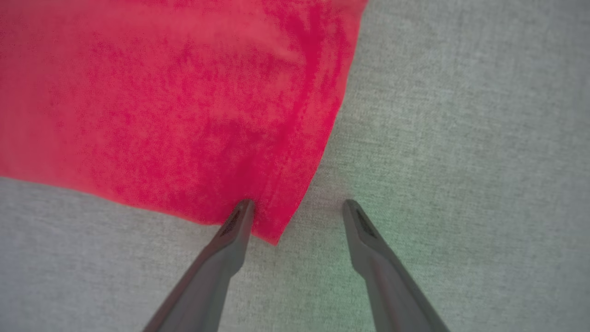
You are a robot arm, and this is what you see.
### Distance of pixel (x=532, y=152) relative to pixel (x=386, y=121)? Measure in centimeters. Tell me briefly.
Best guess: 7.3 cm.

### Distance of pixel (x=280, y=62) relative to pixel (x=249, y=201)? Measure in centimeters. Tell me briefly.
Best guess: 5.8 cm.

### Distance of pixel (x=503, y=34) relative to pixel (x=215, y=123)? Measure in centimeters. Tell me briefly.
Best guess: 13.6 cm.

